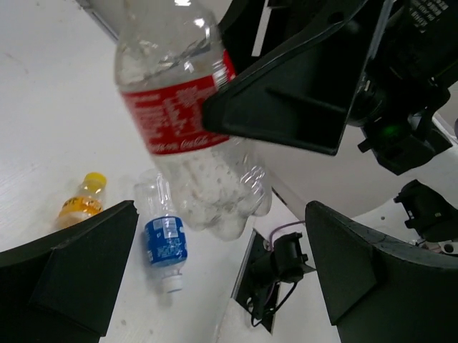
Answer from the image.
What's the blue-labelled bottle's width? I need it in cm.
6.1 cm
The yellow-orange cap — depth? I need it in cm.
42.3 cm
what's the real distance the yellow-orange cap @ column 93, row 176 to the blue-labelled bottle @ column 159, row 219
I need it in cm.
12.0 cm
